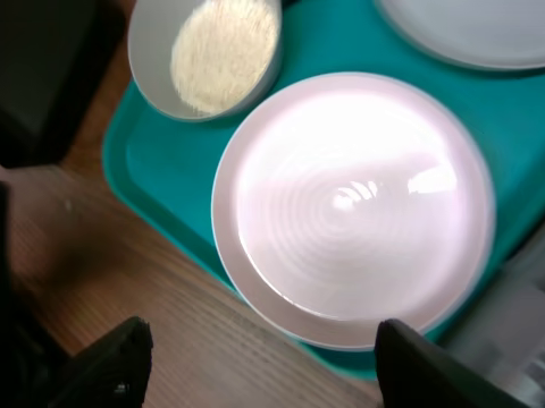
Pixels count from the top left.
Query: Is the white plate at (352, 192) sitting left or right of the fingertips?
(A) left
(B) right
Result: B
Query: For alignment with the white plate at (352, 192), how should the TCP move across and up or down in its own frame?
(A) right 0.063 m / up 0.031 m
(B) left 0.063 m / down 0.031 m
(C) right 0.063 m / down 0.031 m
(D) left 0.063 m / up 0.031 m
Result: C
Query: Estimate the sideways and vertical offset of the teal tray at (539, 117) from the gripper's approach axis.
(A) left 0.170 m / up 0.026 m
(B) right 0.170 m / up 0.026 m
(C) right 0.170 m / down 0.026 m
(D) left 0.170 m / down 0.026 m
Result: B
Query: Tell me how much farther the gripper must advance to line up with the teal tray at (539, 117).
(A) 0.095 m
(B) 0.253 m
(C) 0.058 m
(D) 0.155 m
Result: D
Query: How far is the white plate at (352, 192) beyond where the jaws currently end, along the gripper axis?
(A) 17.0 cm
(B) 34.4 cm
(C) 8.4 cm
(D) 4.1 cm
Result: A
